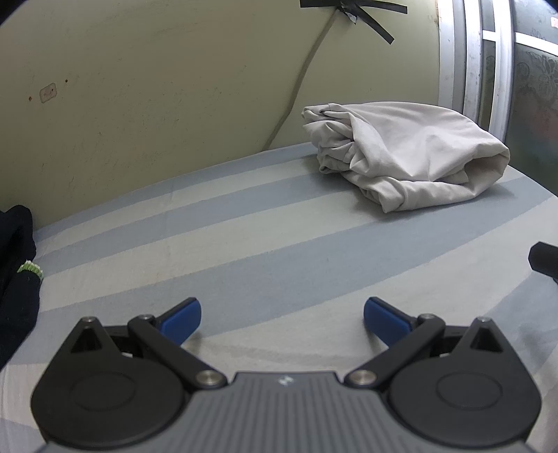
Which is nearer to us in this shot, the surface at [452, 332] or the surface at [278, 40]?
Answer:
the surface at [452, 332]
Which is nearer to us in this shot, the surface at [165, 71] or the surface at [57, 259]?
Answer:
the surface at [57, 259]
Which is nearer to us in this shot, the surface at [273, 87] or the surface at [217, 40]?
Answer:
the surface at [217, 40]
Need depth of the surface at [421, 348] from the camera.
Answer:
0.071 meters
